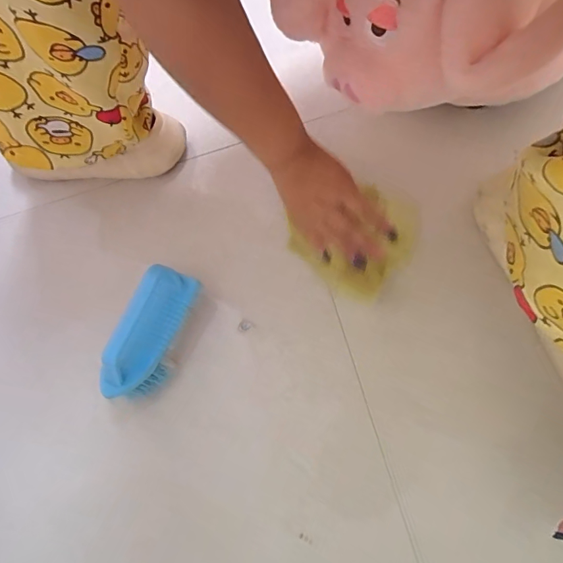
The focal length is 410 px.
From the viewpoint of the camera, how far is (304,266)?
44.6 cm

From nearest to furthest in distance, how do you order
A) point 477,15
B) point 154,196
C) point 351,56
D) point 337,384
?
point 477,15, point 351,56, point 337,384, point 154,196

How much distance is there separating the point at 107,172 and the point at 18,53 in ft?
0.60

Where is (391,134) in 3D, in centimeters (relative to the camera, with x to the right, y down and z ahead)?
(13.4, -18.1, 51.8)

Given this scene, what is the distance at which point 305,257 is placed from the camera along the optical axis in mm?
445

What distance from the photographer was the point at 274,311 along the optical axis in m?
0.43

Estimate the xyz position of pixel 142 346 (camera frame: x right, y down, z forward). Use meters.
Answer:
(-0.138, 0.064, 0.400)

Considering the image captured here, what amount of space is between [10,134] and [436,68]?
0.43m

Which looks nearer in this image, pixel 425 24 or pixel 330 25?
pixel 425 24

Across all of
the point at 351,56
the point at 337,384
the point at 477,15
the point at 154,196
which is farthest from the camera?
the point at 154,196

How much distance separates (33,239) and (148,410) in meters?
0.32

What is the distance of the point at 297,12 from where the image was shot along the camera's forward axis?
32.7 cm

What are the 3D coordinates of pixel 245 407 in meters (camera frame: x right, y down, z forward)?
(-0.035, 0.122, 0.395)

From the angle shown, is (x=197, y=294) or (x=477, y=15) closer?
(x=477, y=15)

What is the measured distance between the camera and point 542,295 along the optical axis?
0.29 metres

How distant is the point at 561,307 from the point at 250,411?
0.27 metres

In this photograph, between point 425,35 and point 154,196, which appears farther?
point 154,196

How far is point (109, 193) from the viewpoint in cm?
56.1

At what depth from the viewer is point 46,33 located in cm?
34.7

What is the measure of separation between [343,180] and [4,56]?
1.115ft

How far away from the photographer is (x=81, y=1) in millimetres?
337

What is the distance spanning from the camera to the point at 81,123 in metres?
0.44

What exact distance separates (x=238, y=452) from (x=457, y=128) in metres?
0.43
